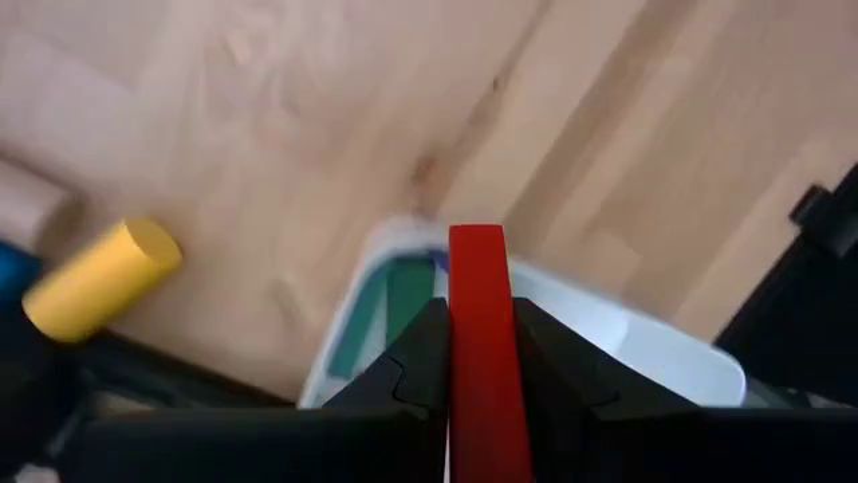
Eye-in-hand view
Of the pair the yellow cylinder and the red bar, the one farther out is the yellow cylinder.
